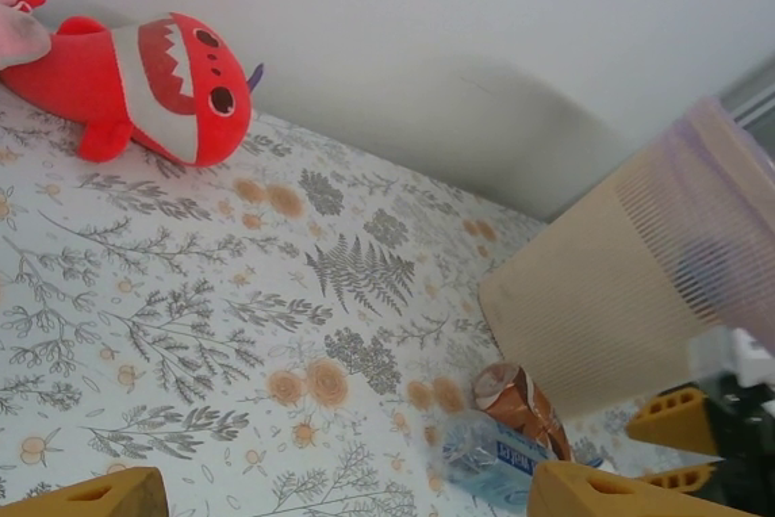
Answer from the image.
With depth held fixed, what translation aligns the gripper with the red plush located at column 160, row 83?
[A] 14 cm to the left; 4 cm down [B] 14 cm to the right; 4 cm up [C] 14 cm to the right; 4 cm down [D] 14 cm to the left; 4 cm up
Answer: D
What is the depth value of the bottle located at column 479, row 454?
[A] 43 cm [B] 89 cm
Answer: A
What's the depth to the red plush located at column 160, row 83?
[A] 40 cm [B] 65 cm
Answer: A
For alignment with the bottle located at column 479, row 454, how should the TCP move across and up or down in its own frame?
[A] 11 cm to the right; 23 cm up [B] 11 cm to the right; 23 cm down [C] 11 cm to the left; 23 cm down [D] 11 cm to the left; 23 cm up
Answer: B
